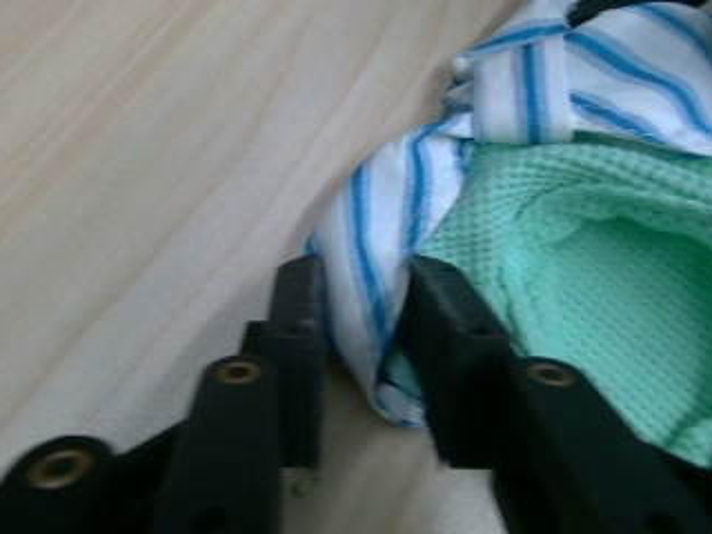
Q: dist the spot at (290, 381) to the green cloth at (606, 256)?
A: That's roughly 0.085 m.
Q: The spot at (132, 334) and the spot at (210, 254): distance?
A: About 0.026 m.
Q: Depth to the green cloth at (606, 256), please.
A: Close to 0.117 m.
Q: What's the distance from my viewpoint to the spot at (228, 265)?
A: It's 0.117 m away.
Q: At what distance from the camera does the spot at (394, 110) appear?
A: 0.136 m.
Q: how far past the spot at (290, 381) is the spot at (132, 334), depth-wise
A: Depth difference is 0.038 m.
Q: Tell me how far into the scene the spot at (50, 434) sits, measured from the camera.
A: Around 0.101 m.
